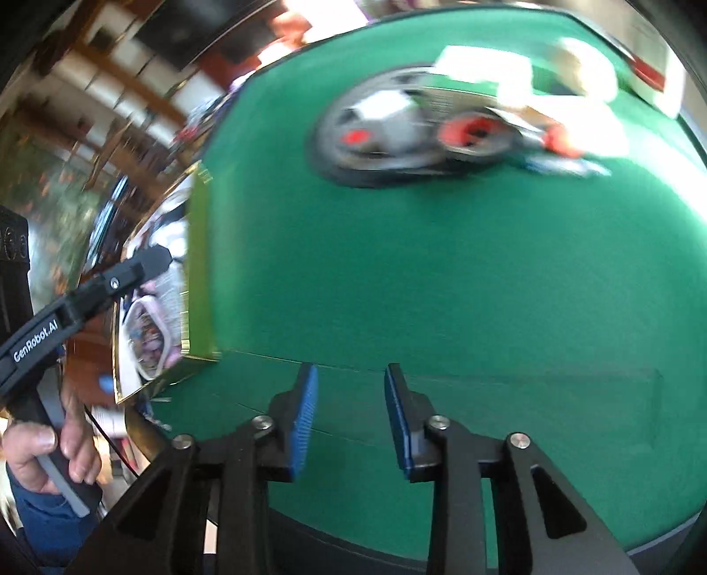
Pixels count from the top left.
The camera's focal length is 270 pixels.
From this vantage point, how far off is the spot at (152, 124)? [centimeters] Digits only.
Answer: 183.2
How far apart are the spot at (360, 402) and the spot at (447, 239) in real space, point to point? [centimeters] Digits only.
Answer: 12.5
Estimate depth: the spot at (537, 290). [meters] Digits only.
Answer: 0.139
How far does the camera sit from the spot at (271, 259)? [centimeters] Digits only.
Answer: 24.7
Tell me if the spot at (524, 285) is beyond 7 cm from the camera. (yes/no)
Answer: Yes.
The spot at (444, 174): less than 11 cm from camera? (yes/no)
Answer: No.
